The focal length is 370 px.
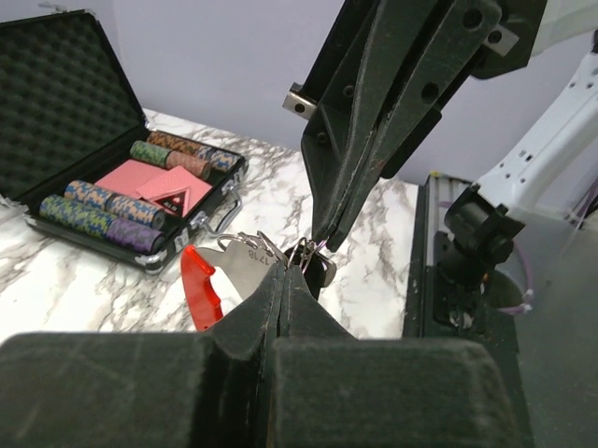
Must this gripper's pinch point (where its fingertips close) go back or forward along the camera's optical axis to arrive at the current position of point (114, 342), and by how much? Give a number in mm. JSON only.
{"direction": "back", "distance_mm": 115}

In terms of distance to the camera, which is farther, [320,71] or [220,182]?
[220,182]

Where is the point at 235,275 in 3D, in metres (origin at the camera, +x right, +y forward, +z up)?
(-0.032, 0.178, -0.023)

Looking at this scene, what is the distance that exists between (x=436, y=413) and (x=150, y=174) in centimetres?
64.7

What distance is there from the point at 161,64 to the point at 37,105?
13.89 inches

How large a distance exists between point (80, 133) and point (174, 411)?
26.65 inches

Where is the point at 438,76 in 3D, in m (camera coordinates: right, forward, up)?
(0.059, 0.156, 0.065)

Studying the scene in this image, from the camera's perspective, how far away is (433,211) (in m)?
0.691

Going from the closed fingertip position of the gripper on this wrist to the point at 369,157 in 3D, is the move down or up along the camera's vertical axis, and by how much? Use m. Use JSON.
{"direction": "up", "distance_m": 0.049}

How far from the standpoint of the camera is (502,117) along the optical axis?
27.35 inches

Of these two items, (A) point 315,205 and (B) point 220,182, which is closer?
(A) point 315,205

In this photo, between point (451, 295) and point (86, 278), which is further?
point (451, 295)

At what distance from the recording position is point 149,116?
2.674ft

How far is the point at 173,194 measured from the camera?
1.893ft

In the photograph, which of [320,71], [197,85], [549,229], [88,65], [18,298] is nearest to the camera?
[320,71]

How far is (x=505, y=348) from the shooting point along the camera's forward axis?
0.474 meters

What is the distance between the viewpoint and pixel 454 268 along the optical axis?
530 mm

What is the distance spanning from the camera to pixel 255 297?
107 millimetres

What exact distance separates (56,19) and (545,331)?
0.843 m

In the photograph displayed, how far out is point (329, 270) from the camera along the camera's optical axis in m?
0.173

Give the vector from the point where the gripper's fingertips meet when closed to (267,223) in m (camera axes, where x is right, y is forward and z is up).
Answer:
(-0.049, 0.450, 0.027)

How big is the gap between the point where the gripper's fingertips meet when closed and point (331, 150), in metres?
0.077

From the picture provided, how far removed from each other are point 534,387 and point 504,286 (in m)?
0.166

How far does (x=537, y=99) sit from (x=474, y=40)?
643 millimetres

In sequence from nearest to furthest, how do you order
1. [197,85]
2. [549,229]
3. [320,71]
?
[320,71], [549,229], [197,85]

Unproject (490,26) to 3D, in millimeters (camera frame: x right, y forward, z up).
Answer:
(77, 148, 83)

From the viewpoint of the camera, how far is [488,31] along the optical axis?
149mm
